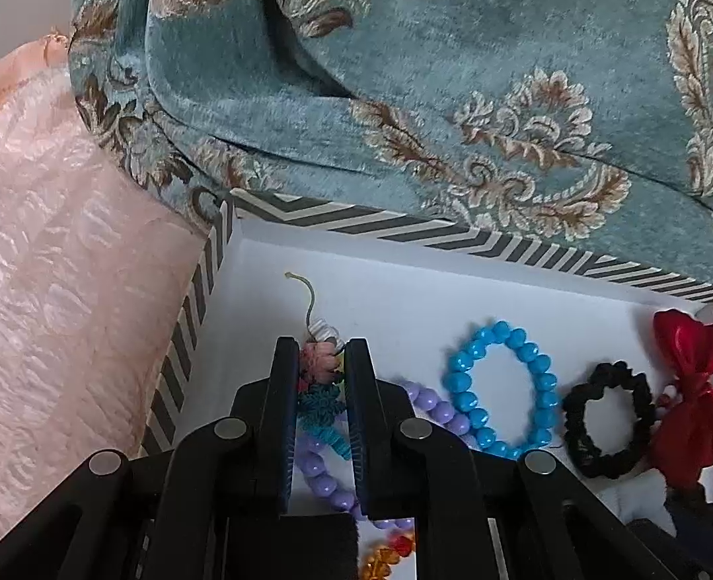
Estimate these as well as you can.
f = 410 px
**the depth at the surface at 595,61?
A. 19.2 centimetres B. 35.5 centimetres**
A

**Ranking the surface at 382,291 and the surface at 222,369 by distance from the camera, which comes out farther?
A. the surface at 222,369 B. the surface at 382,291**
B

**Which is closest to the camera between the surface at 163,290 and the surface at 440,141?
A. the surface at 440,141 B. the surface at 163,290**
B

